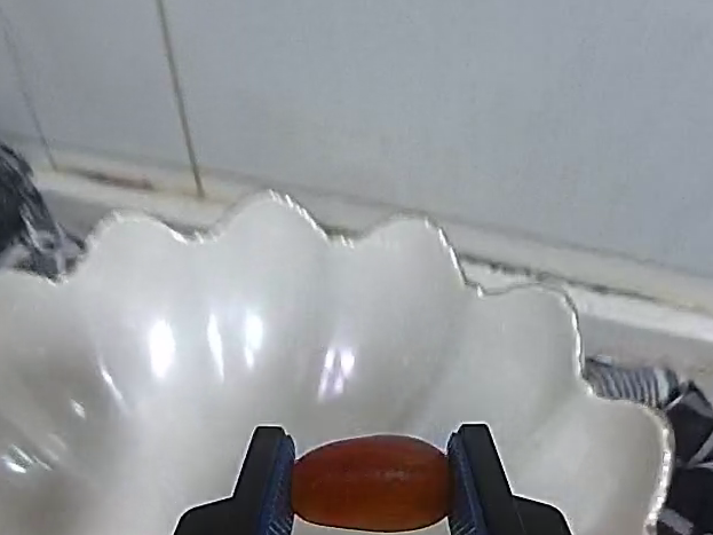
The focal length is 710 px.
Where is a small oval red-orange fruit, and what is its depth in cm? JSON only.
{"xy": [370, 484], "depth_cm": 11.6}
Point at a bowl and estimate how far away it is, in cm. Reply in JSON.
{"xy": [153, 375], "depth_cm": 27.8}
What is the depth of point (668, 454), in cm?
19.1
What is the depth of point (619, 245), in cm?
26.6
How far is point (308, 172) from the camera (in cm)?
30.3
